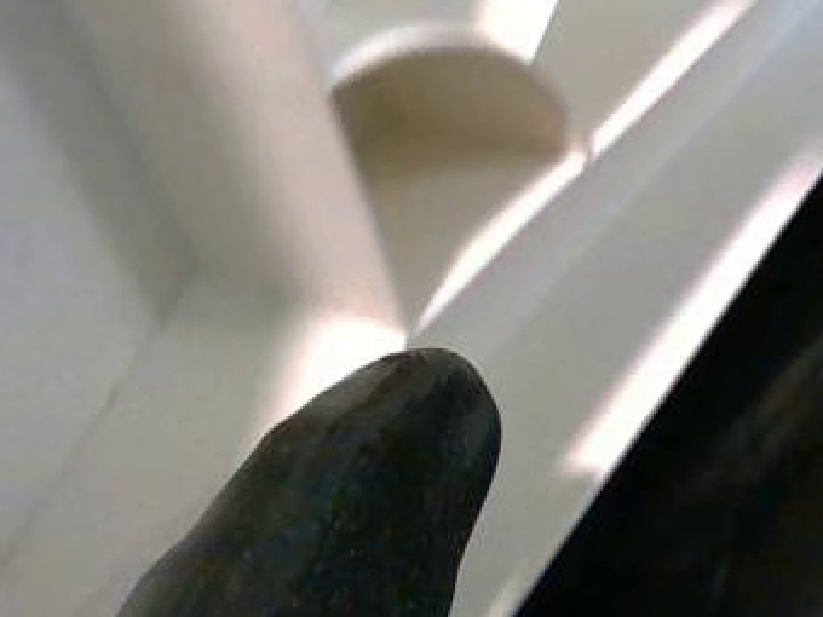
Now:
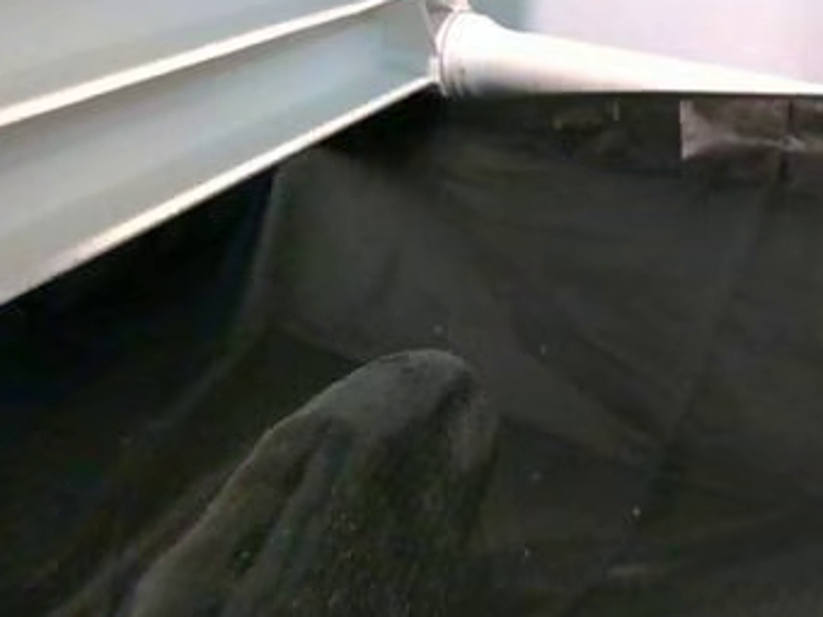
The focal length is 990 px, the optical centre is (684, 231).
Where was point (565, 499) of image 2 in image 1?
out of view
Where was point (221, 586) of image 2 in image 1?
on the gripper
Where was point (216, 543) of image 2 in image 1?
on the gripper
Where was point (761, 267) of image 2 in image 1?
out of view
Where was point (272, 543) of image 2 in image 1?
on the gripper
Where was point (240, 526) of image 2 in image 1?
on the gripper
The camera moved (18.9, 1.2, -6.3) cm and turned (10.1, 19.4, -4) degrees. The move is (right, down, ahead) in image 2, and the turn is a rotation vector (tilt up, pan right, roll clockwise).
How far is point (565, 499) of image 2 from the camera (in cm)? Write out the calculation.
Match in image 1: out of view, so can't triangulate
Estimated depth ≈ 23.2 cm
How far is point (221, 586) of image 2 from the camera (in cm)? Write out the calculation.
Match in image 1: it moves with the camera, so can't triangulate
Estimated depth ≈ 6.3 cm
